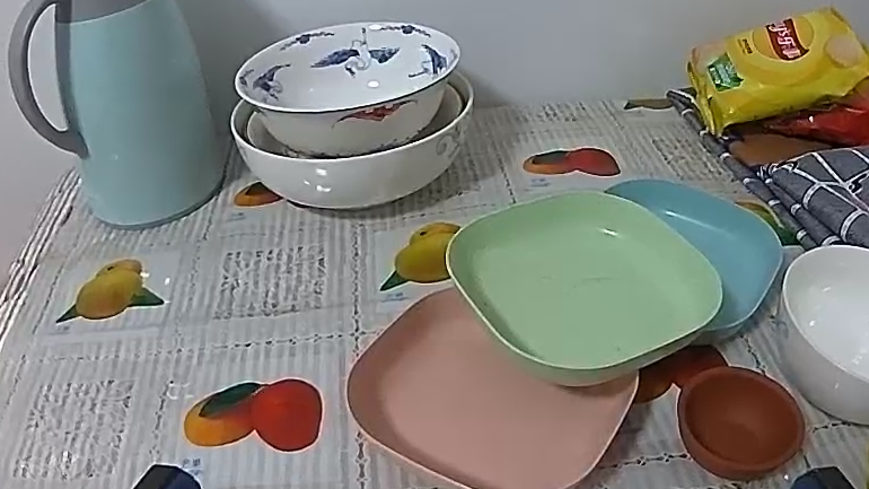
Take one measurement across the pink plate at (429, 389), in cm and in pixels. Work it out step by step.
Actual size: about 14.0 cm
Edge pixels: (366, 348), (598, 458)
Size in pixels = sqrt((598 - 366)^2 + (458 - 348)^2) = 257 px
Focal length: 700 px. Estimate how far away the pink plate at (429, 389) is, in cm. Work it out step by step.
Distance = focal length * actual size / size in pixels = 700 * 14.0 / 257 = 38.1 cm
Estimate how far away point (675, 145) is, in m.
0.62
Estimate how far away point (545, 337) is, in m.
0.39
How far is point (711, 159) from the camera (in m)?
0.60
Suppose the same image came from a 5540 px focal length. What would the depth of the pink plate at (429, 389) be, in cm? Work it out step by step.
Distance = focal length * actual size / size in pixels = 5540 * 14.0 / 257 = 301.8 cm
